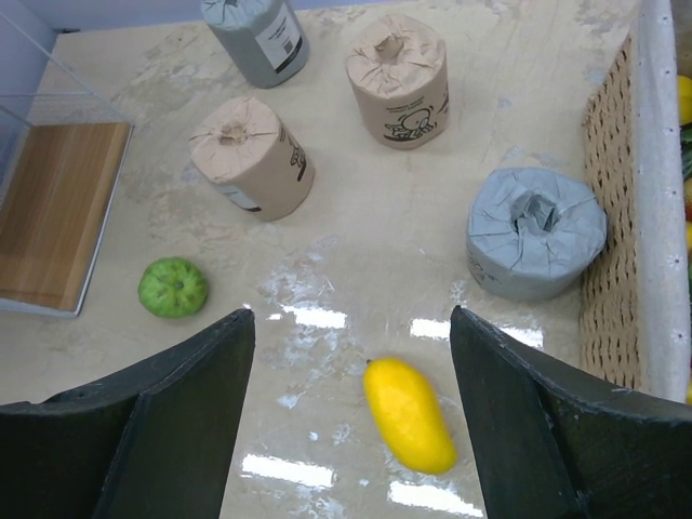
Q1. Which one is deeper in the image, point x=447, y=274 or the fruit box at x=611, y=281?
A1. point x=447, y=274

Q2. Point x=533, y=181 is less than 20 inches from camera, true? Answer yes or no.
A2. yes

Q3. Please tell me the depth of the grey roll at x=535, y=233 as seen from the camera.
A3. 13.9 inches

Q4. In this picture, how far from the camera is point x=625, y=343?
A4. 12.6 inches

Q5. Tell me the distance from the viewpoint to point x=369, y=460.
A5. 17.3 inches

